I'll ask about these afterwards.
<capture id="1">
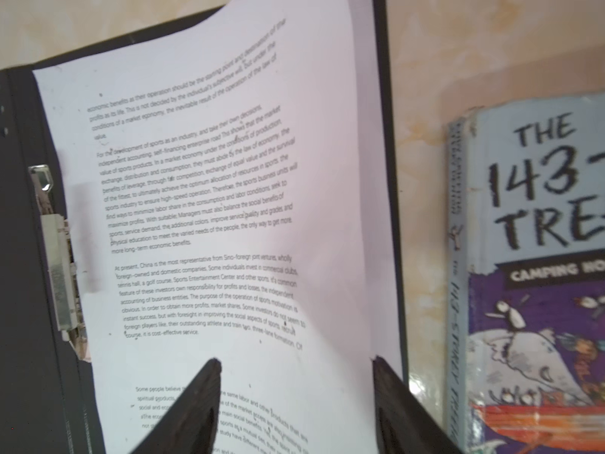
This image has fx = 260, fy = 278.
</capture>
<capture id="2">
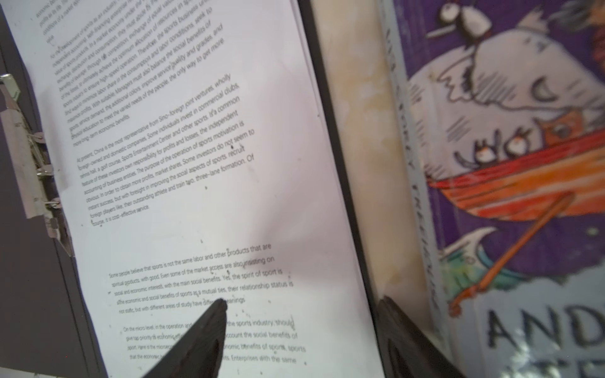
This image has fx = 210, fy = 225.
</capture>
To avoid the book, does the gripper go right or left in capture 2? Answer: Right
